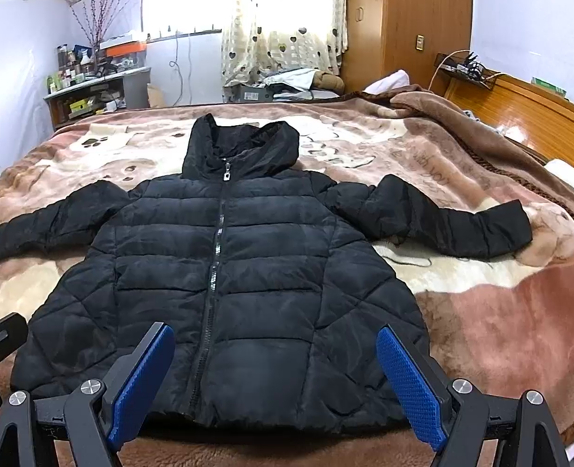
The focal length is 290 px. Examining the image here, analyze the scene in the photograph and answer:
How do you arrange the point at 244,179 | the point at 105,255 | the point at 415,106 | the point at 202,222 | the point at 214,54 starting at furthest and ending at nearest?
the point at 214,54, the point at 415,106, the point at 244,179, the point at 202,222, the point at 105,255

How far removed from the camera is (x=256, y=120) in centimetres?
107.5

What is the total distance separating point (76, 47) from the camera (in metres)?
1.464

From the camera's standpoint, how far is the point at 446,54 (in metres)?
1.153

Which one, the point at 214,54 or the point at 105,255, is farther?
the point at 214,54

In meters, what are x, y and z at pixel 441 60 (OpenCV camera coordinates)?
(0.828, -0.931, 1.165)

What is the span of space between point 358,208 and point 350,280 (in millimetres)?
164

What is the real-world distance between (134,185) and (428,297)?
0.658m

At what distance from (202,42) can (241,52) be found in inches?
13.51

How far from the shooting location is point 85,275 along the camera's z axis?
337 mm

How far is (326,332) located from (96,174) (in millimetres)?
741

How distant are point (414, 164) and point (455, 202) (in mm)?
210

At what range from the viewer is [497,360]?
0.288 metres

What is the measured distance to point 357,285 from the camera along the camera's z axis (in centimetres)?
36.2

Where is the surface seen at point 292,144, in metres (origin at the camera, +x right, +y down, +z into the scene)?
(0.013, -0.202, 0.634)

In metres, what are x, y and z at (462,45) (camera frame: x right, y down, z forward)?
(0.976, -1.050, 1.112)

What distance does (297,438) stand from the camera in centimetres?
22.3

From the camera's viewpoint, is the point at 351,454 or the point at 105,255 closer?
the point at 351,454

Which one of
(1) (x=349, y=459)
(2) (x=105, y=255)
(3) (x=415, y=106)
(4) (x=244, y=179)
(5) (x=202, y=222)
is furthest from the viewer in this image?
(3) (x=415, y=106)

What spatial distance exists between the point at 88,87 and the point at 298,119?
1697 millimetres

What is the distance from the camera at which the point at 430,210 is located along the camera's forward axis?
0.492 m

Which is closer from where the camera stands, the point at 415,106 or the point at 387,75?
the point at 415,106

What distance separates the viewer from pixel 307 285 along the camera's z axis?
36.3 cm
